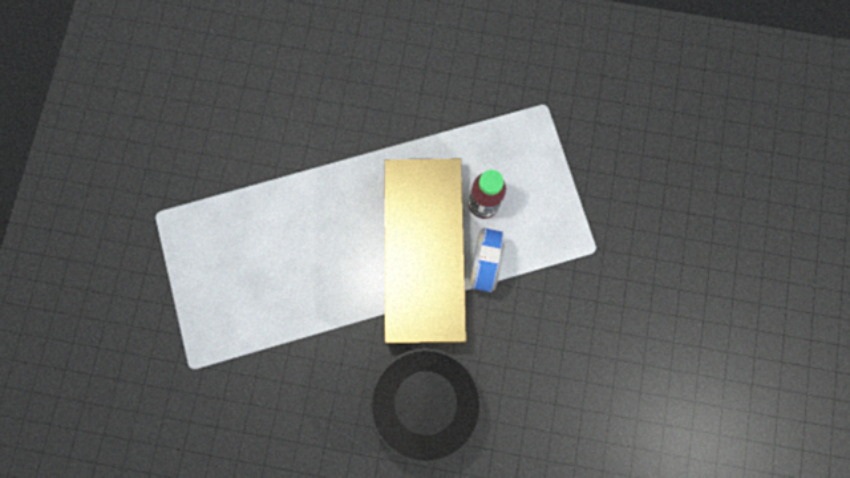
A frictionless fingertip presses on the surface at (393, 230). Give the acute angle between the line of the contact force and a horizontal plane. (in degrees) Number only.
90
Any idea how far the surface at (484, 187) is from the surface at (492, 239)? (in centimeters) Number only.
8
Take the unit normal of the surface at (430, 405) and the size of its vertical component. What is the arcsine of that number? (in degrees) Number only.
90
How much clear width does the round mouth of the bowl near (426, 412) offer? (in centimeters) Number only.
14
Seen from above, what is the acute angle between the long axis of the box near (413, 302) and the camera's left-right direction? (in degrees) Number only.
89
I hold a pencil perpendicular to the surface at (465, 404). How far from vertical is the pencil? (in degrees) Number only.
55
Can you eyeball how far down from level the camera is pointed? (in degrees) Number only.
79
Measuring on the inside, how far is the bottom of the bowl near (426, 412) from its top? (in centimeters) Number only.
5
